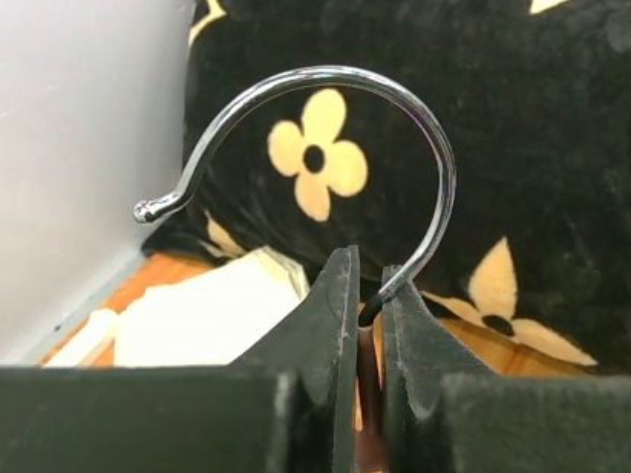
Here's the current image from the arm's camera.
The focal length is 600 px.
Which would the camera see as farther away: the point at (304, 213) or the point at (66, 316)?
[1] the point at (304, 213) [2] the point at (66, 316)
2
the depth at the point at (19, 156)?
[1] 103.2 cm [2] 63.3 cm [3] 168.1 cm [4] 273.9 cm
2
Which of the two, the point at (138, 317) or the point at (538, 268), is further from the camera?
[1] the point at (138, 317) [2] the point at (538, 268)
1
